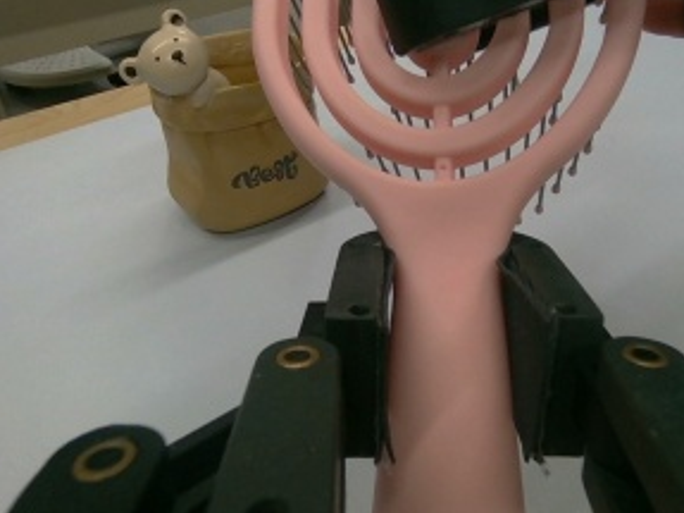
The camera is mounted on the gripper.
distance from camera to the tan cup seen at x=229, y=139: 23.8 cm
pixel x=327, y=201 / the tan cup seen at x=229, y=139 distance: 7.0 cm
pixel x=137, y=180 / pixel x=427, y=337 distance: 28.3 cm
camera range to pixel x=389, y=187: 8.3 cm
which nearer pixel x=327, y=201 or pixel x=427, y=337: pixel x=427, y=337
